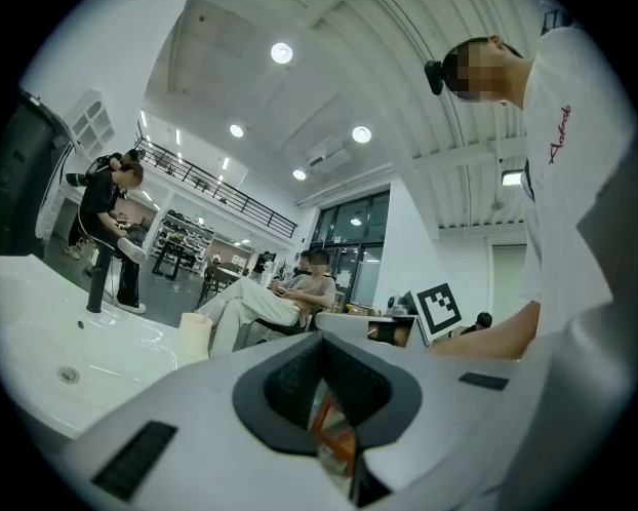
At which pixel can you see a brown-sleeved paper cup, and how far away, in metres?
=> I can't tell, because I don't see any brown-sleeved paper cup.
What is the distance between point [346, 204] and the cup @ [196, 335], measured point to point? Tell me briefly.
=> The straight-line distance between point [346, 204] and the cup @ [196, 335] is 6.09 m.
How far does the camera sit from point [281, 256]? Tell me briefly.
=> From the lens, point [281, 256] is about 6.89 m away.
